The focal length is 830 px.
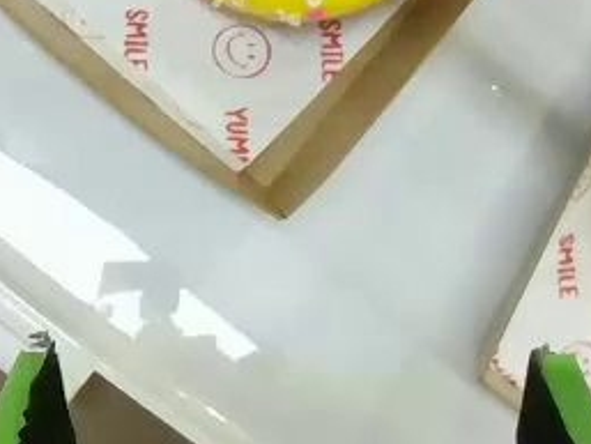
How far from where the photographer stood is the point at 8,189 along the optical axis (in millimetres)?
240

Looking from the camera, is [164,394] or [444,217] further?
[444,217]

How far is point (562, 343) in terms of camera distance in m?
0.259

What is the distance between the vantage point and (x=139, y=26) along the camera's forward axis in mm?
248

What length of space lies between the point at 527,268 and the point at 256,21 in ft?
0.376

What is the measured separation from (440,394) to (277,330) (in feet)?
0.185

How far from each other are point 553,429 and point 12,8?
0.649 feet

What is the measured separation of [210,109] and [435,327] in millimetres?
98

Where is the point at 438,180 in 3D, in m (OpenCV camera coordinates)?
(0.045, -0.013, 0.262)

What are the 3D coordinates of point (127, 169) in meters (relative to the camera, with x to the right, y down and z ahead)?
(-0.050, -0.016, 0.247)

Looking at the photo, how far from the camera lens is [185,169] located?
0.250 m

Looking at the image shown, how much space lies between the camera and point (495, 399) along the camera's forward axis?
26.0 cm

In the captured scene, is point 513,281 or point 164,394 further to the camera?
point 513,281

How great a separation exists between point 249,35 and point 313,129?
36mm

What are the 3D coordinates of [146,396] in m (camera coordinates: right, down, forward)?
(-0.042, 0.050, 0.231)

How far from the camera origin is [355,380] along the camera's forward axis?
0.833 ft

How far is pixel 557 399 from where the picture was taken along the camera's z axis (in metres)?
0.123

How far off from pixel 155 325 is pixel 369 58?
104mm

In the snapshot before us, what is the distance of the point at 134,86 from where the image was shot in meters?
0.247

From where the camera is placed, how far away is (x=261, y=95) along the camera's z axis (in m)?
0.254
